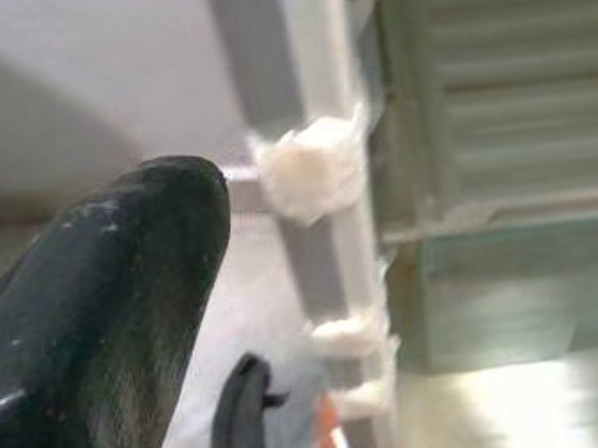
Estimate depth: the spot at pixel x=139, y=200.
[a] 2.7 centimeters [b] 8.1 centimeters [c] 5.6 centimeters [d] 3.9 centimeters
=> b
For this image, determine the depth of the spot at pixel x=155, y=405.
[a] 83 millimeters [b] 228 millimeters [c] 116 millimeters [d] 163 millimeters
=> a
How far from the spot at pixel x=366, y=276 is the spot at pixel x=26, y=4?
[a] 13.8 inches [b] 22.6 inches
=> b
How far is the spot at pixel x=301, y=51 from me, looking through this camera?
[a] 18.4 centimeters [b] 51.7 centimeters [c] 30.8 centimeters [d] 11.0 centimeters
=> a
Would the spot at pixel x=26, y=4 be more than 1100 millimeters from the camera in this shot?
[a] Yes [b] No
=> b
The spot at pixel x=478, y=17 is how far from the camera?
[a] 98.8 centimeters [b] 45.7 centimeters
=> b
